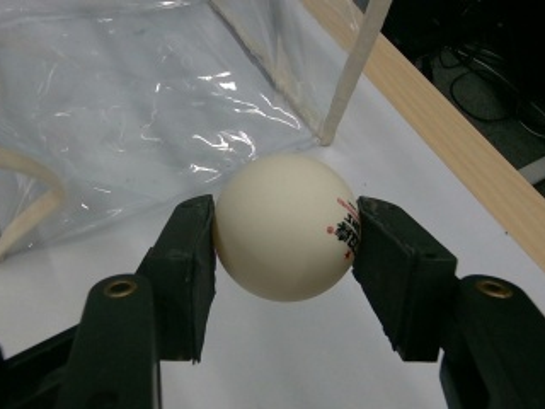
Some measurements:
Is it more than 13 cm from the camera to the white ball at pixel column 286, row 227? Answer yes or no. no
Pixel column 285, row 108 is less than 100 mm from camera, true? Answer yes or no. no
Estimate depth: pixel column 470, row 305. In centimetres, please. 6.4 cm
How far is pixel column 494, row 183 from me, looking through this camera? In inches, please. 14.0 in
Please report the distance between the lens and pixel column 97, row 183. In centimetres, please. 23.6 cm
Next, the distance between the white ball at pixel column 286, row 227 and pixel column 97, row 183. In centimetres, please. 19.7 cm
